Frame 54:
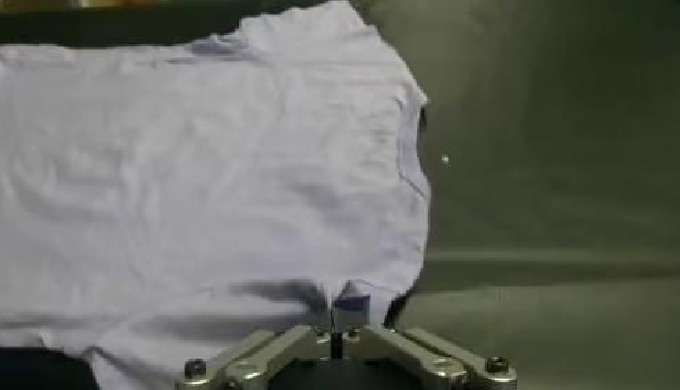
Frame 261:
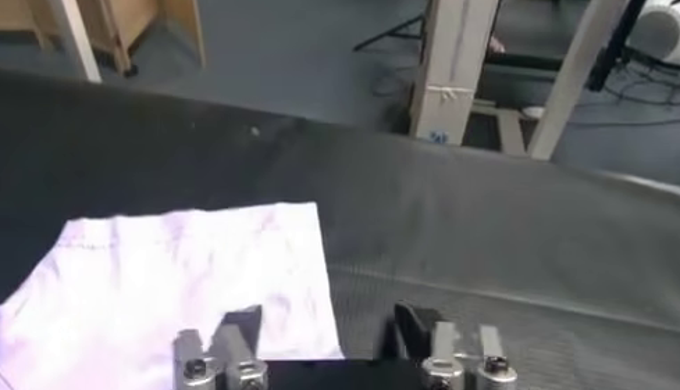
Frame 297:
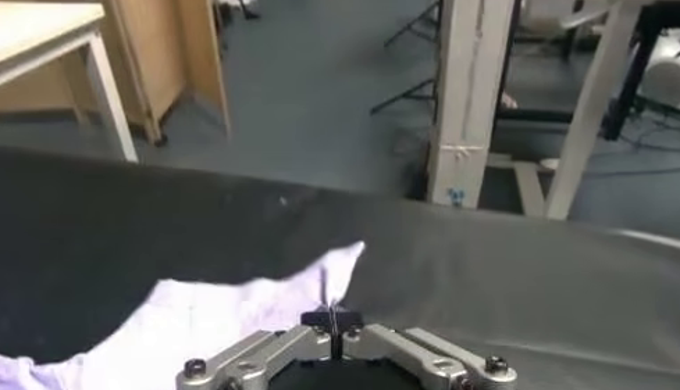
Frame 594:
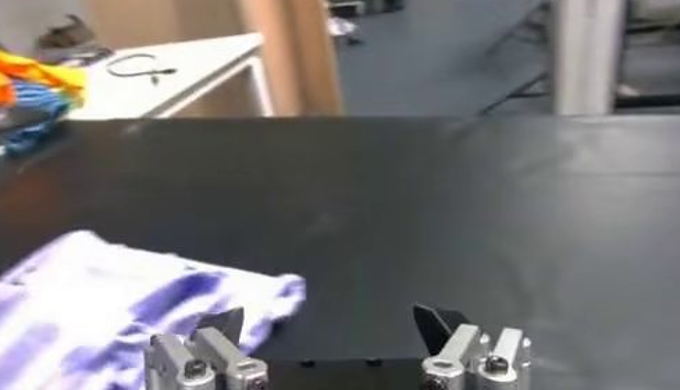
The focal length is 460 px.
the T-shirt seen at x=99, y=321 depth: 32.7 centimeters
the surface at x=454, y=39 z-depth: 361.0 centimeters
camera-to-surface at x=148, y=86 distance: 103.8 centimeters
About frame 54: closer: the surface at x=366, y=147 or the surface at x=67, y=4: The surface at x=366, y=147
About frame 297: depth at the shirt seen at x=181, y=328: 27.8 centimeters
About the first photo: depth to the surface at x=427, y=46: 59.2 centimeters
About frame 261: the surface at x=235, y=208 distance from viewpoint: 28.4 centimeters
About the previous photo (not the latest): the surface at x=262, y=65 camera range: 283.7 centimeters
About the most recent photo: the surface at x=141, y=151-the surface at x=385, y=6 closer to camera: The surface at x=141, y=151
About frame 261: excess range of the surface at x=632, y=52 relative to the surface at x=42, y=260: 197.1 centimeters
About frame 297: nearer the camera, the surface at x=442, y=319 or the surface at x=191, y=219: The surface at x=442, y=319
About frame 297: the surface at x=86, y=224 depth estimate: 36.6 centimeters
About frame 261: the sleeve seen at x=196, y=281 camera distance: 24.1 centimeters
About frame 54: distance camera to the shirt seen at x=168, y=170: 42.0 centimeters
